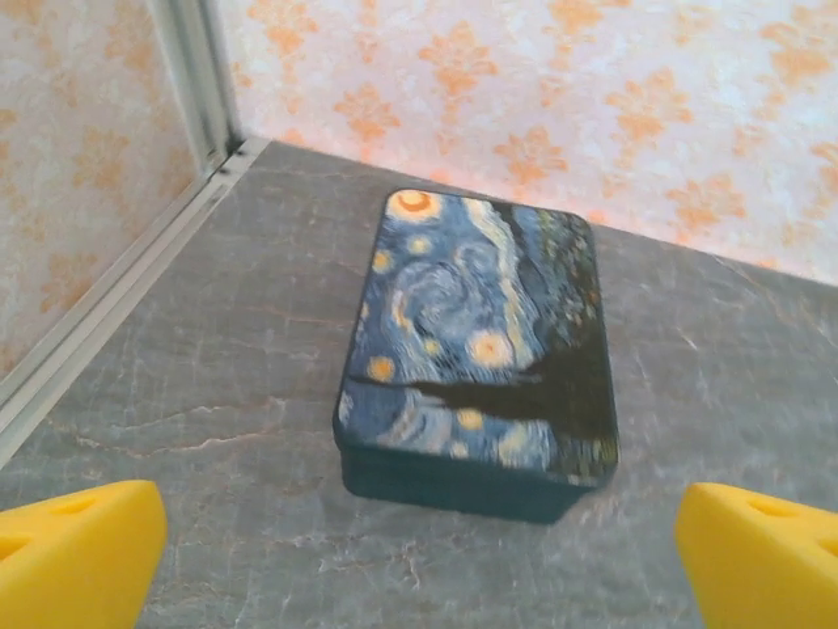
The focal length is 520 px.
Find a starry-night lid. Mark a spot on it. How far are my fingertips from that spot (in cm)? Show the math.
Where the fingertips would meet: pixel (419, 506), depth ≈ 9.4 cm
Starry-night lid: pixel (478, 359), depth ≈ 25.0 cm
Forward = object depth - fingertip depth = 25.0 - 9.4 = 15.6 cm
Right of the fingertips ≈ 3.1 cm
Down from the fingertips ≈ -1.3 cm
Distance = sqrt(forward^2 + right^2 + down^2) = sqrt(15.6^2 + 3.1^2 + (-1.3)^2) = 16.0 cm
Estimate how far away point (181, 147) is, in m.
0.453
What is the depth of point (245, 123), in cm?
47.8
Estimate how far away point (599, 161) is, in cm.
40.4
